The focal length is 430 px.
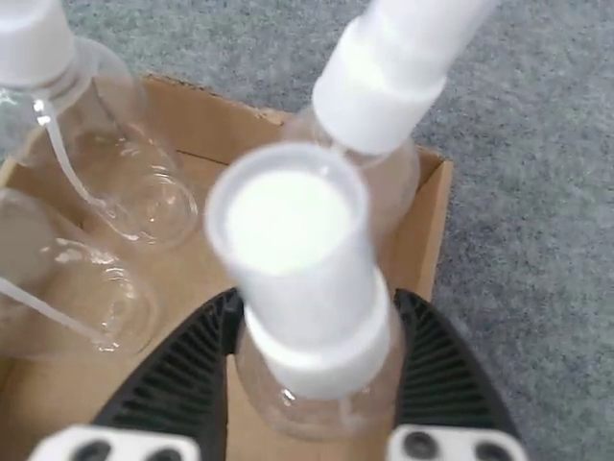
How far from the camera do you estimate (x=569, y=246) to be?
0.20 meters

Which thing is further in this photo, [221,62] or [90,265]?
[221,62]

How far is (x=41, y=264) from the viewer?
0.587ft

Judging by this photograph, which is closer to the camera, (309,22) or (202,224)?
(202,224)

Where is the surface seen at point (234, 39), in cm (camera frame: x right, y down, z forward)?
(-4.6, -10.7, 24.3)

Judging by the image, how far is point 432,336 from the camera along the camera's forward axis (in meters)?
0.11

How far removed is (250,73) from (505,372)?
0.19m

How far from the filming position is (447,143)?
0.22 meters

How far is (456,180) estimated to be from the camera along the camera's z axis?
0.21m

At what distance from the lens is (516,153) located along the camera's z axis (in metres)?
0.22

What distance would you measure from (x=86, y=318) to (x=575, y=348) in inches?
8.17

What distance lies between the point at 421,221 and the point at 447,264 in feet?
0.15

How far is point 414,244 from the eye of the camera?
0.16m

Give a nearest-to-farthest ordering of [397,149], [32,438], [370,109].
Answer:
1. [370,109]
2. [397,149]
3. [32,438]

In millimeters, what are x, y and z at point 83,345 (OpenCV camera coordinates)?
(-95, 46, 177)

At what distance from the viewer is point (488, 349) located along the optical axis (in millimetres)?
185

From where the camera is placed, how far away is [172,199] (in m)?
0.20

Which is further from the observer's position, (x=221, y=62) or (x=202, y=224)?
(x=221, y=62)

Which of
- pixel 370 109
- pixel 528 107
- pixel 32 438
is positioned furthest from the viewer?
pixel 528 107

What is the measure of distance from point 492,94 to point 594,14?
98 millimetres

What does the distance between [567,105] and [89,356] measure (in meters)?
0.26

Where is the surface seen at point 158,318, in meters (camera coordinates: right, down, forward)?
(-0.066, 0.037, 0.183)

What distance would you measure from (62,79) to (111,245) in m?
0.10
